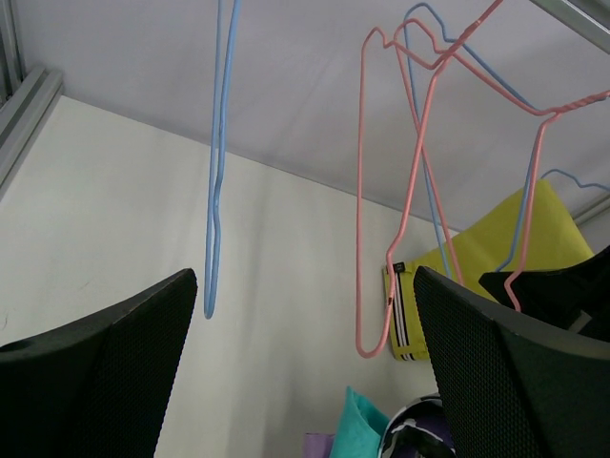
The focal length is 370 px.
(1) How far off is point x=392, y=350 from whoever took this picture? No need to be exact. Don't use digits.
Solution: sixty-three centimetres
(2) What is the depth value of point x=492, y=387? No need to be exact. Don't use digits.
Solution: nine centimetres
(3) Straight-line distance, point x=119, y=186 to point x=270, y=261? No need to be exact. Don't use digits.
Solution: twenty-seven centimetres
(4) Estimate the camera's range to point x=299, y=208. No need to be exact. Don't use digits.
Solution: seventy-three centimetres
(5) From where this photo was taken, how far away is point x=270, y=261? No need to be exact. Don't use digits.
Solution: sixty-three centimetres
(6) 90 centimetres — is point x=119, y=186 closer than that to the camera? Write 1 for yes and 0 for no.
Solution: 1
